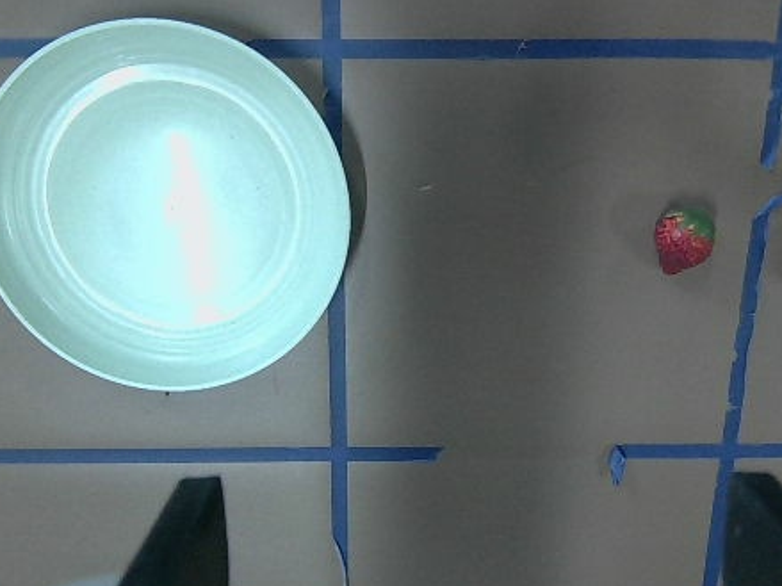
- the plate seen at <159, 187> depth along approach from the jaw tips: 30.1 centimeters
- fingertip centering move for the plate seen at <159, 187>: 15.6 centimeters to the left and 3.4 centimeters up
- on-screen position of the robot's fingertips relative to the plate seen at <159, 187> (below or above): below
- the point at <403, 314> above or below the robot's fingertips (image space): above
